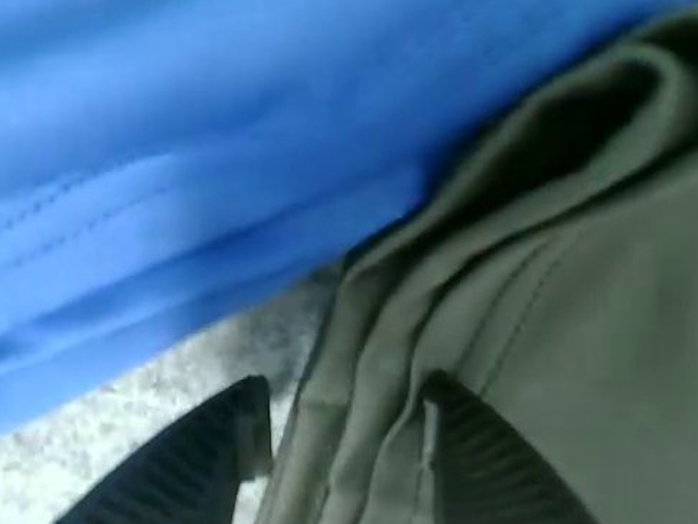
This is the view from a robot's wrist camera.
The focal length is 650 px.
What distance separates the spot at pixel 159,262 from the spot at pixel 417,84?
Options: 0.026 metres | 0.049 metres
0.049 metres
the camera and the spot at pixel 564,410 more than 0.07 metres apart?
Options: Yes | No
Yes
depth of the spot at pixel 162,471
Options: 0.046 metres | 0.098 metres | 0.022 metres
0.098 metres
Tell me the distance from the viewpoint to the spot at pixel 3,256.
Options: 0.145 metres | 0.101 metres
0.101 metres
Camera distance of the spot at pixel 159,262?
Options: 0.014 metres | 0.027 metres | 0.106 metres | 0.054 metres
0.106 metres
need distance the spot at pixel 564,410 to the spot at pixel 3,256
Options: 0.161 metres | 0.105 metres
0.105 metres
